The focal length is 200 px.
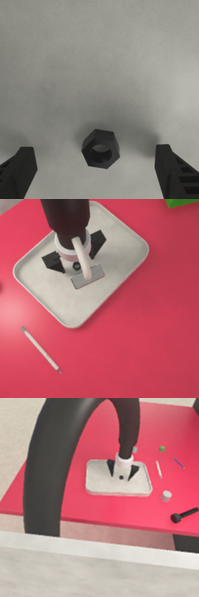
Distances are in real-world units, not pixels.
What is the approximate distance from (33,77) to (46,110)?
2.0 centimetres

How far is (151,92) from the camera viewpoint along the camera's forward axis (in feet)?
0.353

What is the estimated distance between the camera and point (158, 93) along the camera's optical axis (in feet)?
0.354

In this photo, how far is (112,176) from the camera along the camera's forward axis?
130 millimetres

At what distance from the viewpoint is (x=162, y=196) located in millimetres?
135

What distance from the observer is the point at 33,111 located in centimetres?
11.5

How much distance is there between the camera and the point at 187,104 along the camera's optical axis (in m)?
0.109

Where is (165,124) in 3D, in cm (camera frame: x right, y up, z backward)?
(3.8, -1.5, -11.5)

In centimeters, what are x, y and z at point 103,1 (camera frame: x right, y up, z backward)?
(0.2, 4.5, -9.3)

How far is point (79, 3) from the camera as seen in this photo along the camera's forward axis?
0.093 metres

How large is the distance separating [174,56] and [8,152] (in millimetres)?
112

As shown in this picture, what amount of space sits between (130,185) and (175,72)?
0.259 feet

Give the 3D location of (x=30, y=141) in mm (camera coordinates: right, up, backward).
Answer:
(-41, -25, -122)

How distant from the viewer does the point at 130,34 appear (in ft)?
0.319

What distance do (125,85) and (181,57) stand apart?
0.032 m

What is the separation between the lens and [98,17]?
3.75 inches
